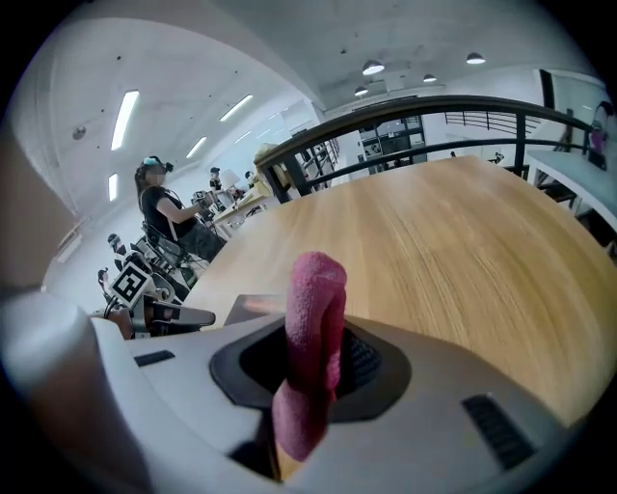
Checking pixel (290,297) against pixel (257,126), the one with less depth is pixel (290,297).
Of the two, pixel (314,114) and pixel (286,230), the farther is pixel (314,114).
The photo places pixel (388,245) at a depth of 26.0 centimeters.
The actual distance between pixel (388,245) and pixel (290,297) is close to 23.9 centimeters.
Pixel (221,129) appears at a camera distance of 388.0 centimeters.
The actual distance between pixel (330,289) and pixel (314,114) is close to 559.3 centimeters.
